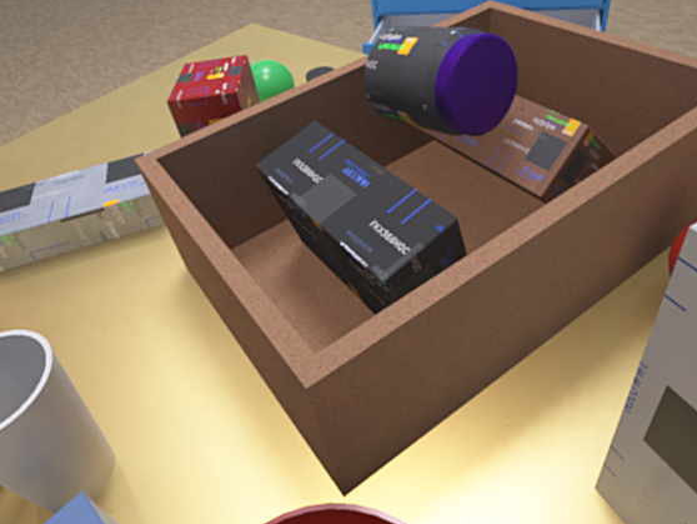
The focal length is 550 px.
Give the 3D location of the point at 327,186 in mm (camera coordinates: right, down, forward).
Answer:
(-14, -53, 384)

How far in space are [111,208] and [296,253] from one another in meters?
0.19

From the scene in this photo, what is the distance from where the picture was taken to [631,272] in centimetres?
42.1

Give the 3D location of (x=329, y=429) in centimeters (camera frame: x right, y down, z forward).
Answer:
(-1.0, 8.5, 28.6)

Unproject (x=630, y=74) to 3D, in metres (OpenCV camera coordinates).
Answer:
(0.231, -0.154, 0.445)

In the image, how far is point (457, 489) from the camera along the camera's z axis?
1.094 feet

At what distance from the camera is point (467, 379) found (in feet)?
1.16

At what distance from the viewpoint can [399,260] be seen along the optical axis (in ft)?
1.07

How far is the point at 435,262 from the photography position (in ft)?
1.12

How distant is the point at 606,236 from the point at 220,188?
0.982 ft

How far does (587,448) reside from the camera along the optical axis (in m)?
0.34

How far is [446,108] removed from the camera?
37.6 cm

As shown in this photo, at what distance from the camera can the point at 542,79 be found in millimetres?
522

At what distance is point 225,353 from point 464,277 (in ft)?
0.71

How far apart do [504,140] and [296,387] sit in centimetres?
26.1

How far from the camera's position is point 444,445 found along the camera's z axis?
353 mm
